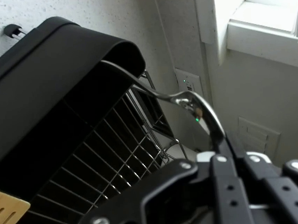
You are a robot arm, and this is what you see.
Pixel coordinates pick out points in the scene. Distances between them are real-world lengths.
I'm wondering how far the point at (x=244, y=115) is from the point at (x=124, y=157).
It's about 358 millimetres.
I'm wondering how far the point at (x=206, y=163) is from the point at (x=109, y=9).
It's about 434 millimetres.
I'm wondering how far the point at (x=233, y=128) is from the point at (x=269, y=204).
It's about 713 millimetres.
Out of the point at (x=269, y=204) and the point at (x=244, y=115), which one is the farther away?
The point at (x=244, y=115) sits farther back.
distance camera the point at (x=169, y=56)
It's 680 millimetres away.
